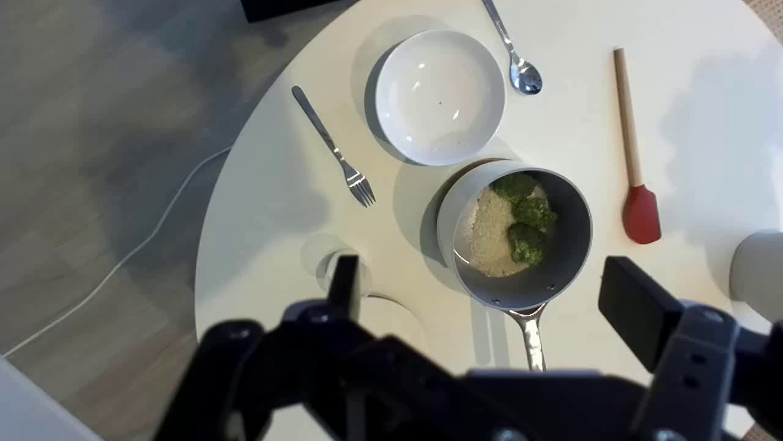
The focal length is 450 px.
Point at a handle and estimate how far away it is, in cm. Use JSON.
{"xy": [624, 90], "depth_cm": 71.2}
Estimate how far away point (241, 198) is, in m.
0.645
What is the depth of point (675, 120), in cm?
74.7
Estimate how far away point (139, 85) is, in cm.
150.0
